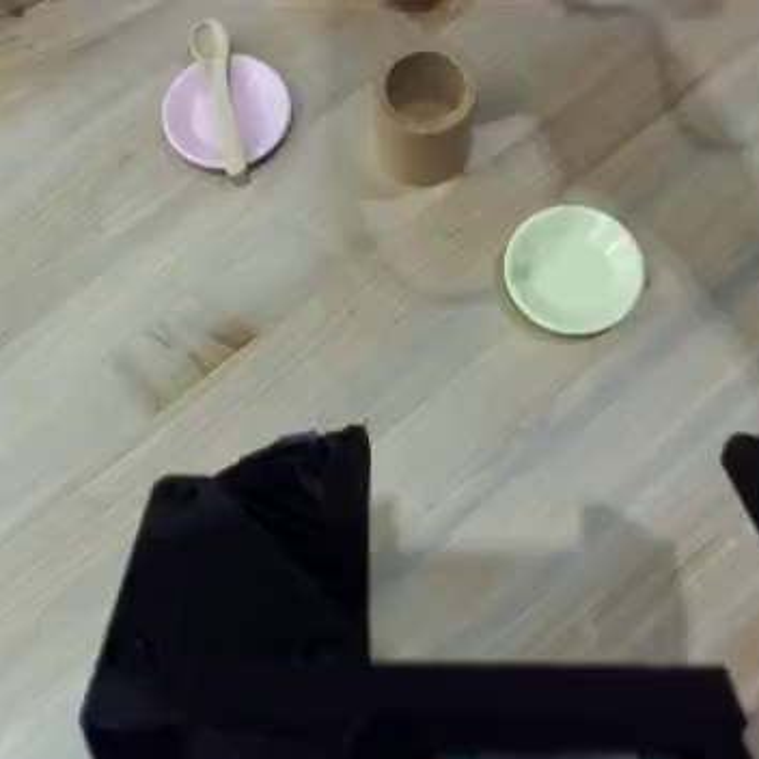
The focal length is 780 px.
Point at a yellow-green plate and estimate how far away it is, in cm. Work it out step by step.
Position in the image: (572, 272)
Endpoints: (501, 271), (645, 271)
Apparent size = 645 - 501 = 144 px
Real size: about 8.2 cm
Distance = focal length * real size / apparent size = 780 * 8.2 / 144 = 44.4 cm
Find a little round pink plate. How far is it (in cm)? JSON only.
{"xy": [253, 108], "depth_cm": 48.8}
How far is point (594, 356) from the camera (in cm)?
44.8
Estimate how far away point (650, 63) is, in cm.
49.4
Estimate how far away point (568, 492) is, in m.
0.430
